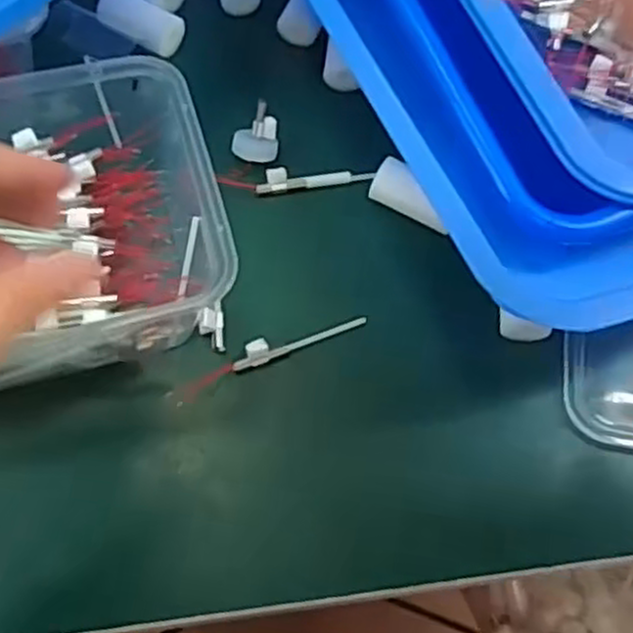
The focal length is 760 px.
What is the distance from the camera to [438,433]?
35.1 centimetres

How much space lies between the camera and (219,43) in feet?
1.281

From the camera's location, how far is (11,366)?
0.922 feet

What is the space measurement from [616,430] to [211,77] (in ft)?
0.828

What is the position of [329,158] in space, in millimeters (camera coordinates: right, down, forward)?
(6, -74, 359)

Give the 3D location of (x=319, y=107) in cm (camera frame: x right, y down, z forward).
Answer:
(0.1, -10.2, 37.2)

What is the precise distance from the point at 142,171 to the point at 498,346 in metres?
0.171

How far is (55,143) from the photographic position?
31.6 cm

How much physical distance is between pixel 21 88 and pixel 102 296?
9.2 centimetres

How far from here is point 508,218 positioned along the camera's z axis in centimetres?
31.8

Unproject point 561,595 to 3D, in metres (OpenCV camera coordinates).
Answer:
(0.209, 0.238, 0.655)

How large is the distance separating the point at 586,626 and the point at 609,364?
407 mm

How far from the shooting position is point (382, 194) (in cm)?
34.4

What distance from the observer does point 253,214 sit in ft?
1.144

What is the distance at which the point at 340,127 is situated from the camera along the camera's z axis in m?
0.366

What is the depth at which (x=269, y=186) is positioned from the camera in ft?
1.154

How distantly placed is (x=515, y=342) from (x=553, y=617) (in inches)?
16.81

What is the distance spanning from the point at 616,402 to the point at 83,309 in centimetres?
21.6
